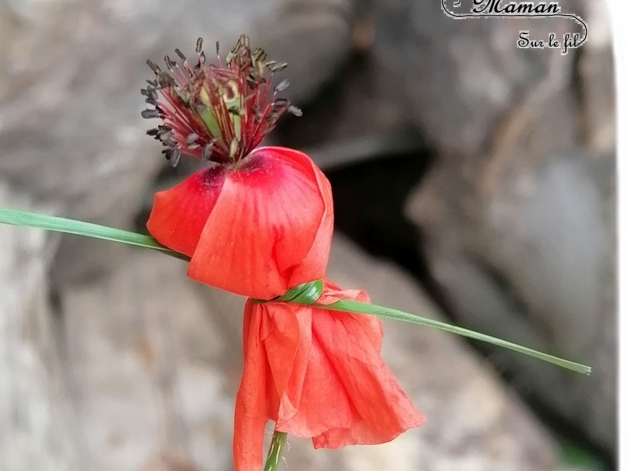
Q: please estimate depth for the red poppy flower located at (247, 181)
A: It's roughly 4.6 in from the lens.
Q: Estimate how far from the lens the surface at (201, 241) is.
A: Roughly 4.5 in from the viewpoint.
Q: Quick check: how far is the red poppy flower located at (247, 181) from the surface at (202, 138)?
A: About 0.3 in apart.
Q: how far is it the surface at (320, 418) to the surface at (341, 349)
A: The distance is about 0.3 in.
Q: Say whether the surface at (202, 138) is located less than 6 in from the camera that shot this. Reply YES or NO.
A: YES.
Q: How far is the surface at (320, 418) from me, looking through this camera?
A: It's 4.8 in away.
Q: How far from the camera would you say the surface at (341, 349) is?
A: 4.8 in, roughly.
